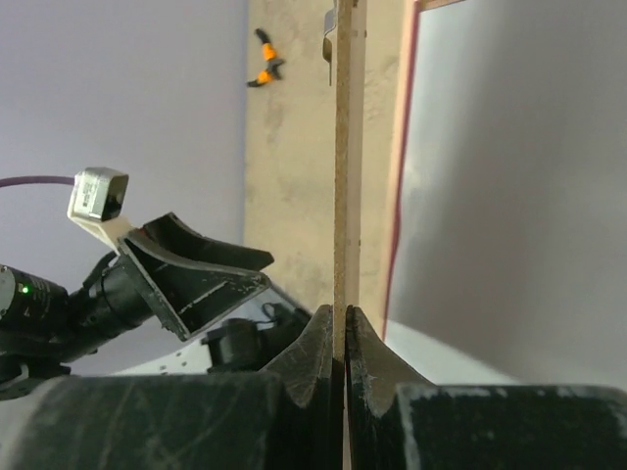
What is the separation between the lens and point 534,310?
31.9 centimetres

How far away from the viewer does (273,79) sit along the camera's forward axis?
735 mm

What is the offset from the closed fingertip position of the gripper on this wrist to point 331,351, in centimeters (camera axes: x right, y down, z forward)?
(-0.6, -0.1, -4.9)

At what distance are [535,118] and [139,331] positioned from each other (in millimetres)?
826

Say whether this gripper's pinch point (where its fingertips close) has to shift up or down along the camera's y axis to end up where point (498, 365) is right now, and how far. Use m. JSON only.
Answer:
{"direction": "down", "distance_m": 0.085}

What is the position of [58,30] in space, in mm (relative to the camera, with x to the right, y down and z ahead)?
(-407, -327, 714)

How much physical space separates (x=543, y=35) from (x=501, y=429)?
1.148 feet

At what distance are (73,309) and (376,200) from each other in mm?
322

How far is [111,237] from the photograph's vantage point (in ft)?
1.179

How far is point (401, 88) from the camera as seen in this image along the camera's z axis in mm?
437

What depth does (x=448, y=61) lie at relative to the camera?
1.261ft

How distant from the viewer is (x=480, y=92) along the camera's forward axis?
1.157ft

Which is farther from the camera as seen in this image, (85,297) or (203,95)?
(203,95)

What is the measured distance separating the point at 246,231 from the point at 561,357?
70.0cm

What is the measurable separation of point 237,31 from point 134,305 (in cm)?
64.7

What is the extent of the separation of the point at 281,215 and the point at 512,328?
474mm

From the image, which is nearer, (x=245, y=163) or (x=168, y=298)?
(x=168, y=298)

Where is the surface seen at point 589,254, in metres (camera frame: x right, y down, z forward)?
(0.191, 0.013, 0.278)

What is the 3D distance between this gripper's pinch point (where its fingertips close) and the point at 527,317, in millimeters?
241

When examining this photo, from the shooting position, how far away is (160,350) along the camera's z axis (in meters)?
0.915

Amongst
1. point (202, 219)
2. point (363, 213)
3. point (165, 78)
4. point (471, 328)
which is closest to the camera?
point (471, 328)

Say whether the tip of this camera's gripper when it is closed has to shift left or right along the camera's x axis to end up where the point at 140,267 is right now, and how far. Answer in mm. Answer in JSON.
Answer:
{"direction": "left", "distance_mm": 146}

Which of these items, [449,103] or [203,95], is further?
[203,95]

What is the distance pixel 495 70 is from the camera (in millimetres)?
339

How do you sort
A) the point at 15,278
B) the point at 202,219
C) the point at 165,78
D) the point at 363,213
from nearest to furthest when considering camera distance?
the point at 15,278 → the point at 363,213 → the point at 165,78 → the point at 202,219

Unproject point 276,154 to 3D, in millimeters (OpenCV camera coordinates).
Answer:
(-62, -139, 744)

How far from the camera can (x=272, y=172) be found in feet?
2.517
